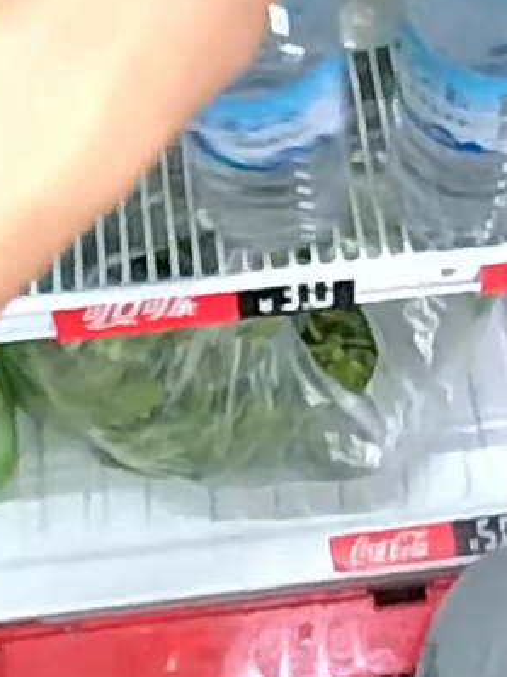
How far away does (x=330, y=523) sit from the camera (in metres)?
0.760

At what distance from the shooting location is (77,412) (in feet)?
2.184

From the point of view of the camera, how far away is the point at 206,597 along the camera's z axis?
755 millimetres

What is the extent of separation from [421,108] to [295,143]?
0.047 meters

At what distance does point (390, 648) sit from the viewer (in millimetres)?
788

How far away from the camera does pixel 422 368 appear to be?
2.126 feet

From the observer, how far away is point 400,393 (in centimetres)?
62.1

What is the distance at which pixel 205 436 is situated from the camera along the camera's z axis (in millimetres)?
658

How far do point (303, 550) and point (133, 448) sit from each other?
0.465ft

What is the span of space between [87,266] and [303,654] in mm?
326

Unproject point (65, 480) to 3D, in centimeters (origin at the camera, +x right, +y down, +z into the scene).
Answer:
(-12.2, 9.2, 77.5)

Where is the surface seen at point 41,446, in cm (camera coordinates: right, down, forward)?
(-13.8, 7.0, 77.9)

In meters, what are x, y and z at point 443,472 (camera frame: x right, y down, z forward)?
(0.123, 0.087, 0.775)

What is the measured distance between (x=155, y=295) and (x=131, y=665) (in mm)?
364

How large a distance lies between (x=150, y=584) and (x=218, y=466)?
129mm

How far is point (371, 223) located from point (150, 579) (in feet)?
1.100

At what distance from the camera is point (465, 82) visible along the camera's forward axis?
1.307ft

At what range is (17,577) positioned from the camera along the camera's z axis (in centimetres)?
75.9
